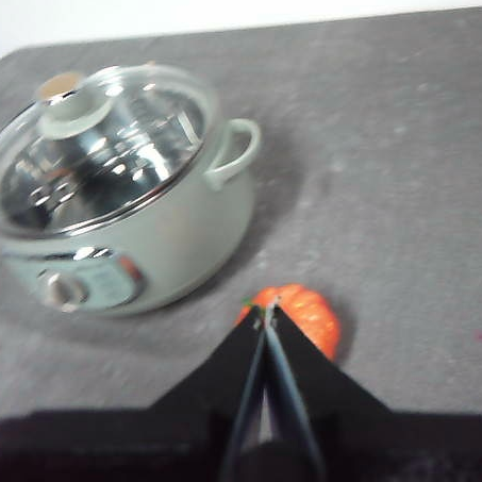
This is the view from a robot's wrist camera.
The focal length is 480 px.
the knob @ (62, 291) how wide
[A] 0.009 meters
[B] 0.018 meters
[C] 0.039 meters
[C]
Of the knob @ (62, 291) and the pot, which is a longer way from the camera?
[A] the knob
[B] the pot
[B]
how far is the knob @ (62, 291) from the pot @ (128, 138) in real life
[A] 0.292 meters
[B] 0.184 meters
[B]
